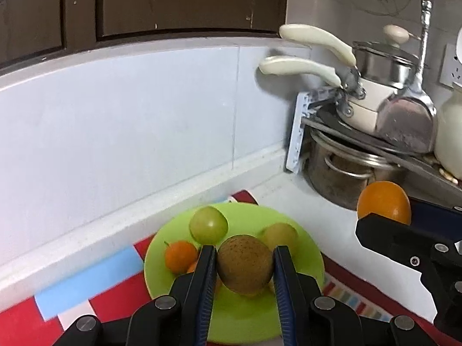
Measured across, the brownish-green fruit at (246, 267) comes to 2.3 cm.
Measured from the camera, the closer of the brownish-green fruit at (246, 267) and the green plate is the brownish-green fruit.
